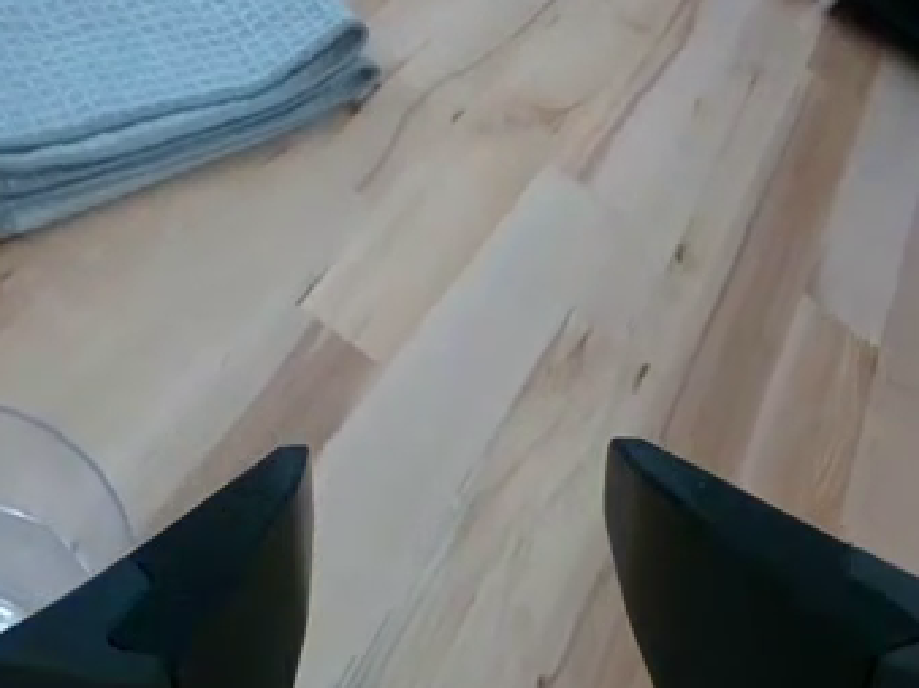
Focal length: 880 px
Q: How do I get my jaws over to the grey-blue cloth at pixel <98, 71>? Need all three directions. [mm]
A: It's 111 millimetres left, 35 millimetres up and 234 millimetres forward.
